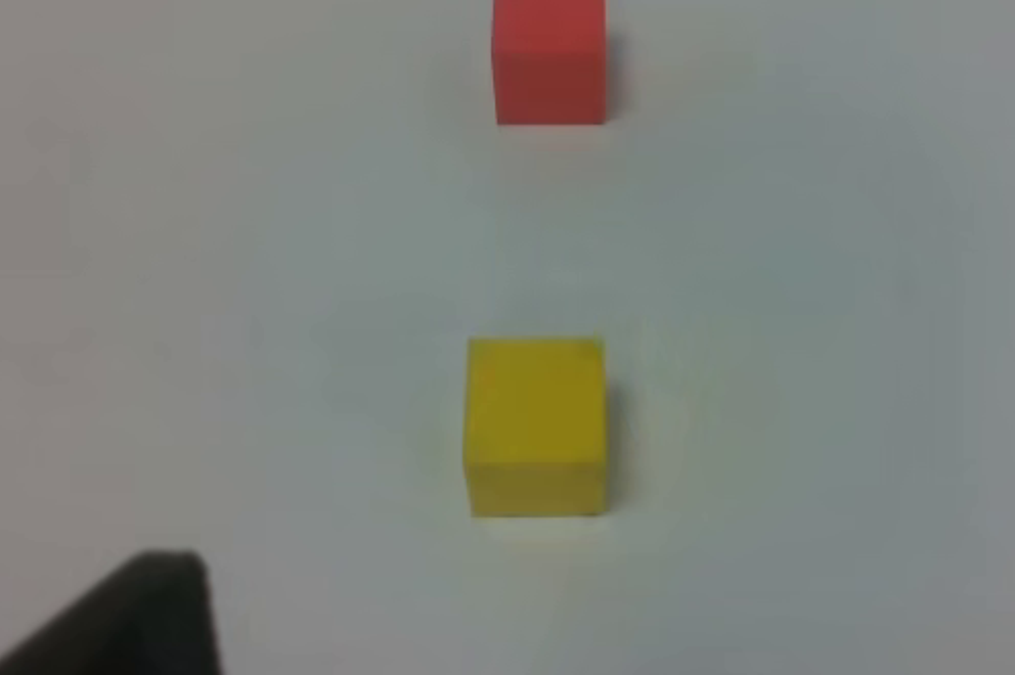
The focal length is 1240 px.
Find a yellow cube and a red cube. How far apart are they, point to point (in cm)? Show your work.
Yellow cube: pixel (535, 424), depth ≈ 35.0 cm
Red cube: pixel (549, 41), depth ≈ 43.2 cm
Difference across the image ≈ 12.3 cm
Depth difference = 43.2 − 35.0 = 8.2 cm
Distance = √(difference across the image² + depth difference²) = √(12.3² + 8.2²) = 14.8 cm
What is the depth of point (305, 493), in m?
0.377
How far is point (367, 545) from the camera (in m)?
0.368
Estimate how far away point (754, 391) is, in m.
0.401
